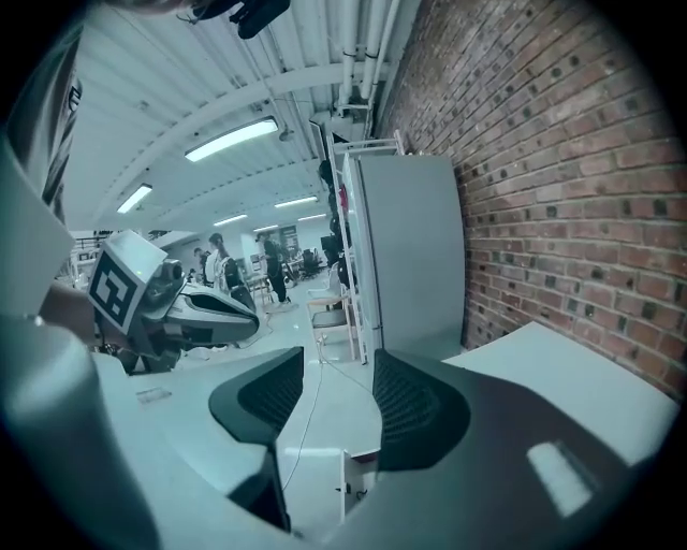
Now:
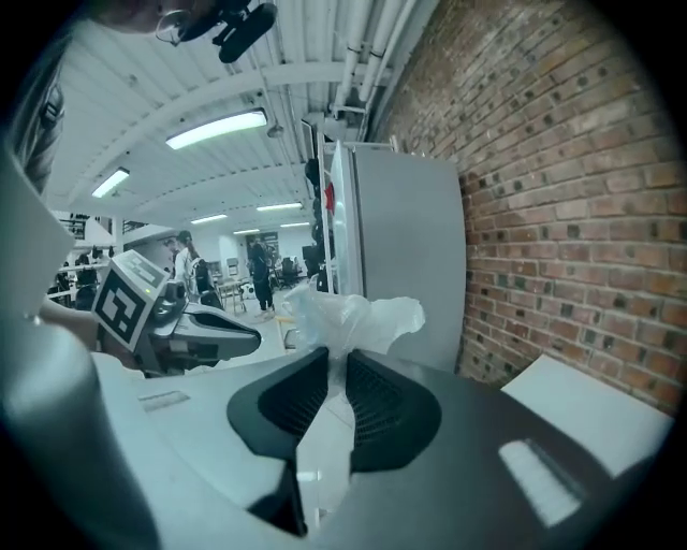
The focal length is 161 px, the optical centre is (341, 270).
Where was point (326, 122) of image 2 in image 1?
[333, 121]
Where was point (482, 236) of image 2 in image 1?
[477, 220]
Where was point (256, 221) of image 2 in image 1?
[274, 218]
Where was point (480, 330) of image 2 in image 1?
[481, 302]
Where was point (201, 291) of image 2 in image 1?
[231, 287]
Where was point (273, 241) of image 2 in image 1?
[292, 234]
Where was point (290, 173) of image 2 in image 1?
[303, 169]
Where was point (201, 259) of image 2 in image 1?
[229, 258]
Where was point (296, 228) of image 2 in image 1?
[314, 220]
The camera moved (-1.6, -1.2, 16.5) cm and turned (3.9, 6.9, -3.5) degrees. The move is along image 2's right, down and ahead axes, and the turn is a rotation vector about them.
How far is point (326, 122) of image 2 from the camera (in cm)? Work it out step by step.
Match in image 1: (333, 121)
Lens distortion: too large to triangulate
Estimated depth ≈ 138.7 cm
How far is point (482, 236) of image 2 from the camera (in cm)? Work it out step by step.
Match in image 1: (477, 220)
Lens distortion: too large to triangulate
Estimated depth ≈ 57.4 cm
